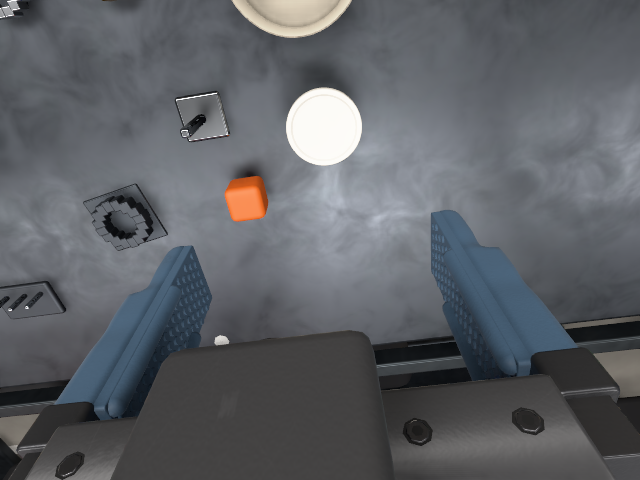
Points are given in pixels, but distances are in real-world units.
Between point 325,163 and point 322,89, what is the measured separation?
7.7 centimetres

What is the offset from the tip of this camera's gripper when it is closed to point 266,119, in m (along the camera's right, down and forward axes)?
(-0.060, -0.148, 0.287)

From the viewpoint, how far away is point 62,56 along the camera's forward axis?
16.13 inches

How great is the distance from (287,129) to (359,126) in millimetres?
76

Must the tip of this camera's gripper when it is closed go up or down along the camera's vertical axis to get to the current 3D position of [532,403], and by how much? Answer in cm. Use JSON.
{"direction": "down", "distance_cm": 2.0}

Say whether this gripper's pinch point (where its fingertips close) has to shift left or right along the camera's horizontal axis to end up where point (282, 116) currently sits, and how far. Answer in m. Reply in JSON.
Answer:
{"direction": "left", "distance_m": 0.041}

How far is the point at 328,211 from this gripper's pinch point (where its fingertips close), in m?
0.352

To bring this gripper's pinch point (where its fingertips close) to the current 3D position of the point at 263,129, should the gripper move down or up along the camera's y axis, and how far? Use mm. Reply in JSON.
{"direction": "up", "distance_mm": 138}

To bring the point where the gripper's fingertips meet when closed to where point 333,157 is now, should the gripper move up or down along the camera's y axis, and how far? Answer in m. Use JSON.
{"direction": "up", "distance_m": 0.098}

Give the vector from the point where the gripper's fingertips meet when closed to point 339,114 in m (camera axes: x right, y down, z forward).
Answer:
(0.023, -0.138, 0.238)

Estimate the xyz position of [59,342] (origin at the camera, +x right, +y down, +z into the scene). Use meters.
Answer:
(-0.428, 0.168, 0.625)

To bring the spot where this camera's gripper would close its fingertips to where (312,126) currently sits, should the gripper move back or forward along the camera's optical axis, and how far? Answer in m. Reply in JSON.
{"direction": "forward", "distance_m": 0.244}

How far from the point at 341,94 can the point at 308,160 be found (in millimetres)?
77

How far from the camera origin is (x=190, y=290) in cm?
14.6

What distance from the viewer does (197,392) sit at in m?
0.049

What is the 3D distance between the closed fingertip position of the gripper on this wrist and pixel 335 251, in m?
0.382

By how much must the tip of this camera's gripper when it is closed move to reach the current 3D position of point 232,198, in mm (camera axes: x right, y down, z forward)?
(-101, -56, 290)

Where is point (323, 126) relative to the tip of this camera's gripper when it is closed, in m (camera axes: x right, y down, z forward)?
(0.006, -0.127, 0.244)

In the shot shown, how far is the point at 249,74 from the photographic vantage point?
420mm

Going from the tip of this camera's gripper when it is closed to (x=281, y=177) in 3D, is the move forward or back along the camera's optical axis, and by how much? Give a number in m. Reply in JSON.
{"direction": "forward", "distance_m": 0.324}
